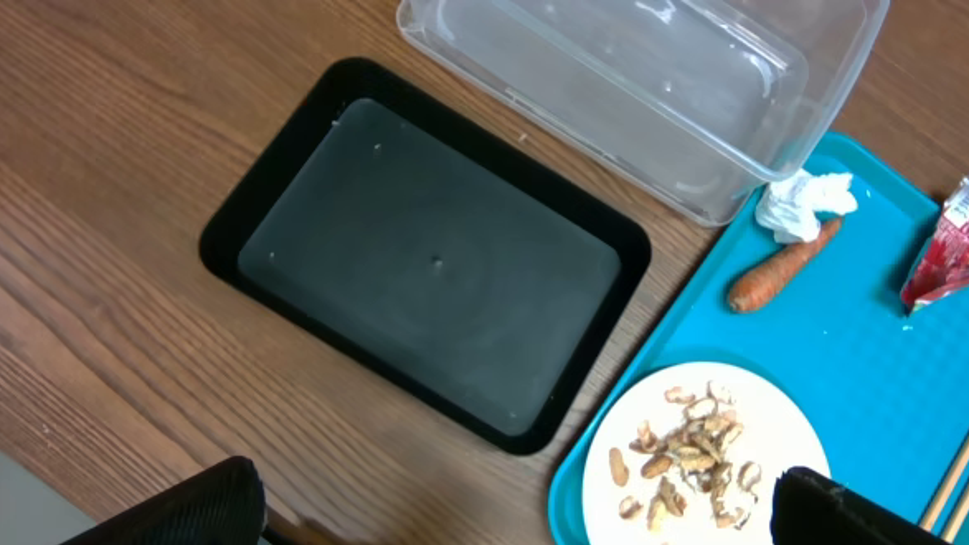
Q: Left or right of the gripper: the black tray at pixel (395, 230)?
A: Left.
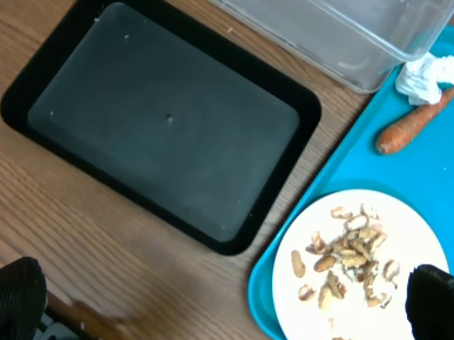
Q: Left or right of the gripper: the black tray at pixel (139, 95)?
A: Left.
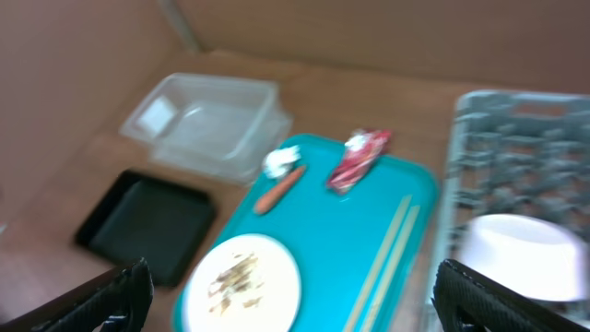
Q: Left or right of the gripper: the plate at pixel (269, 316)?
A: Left.
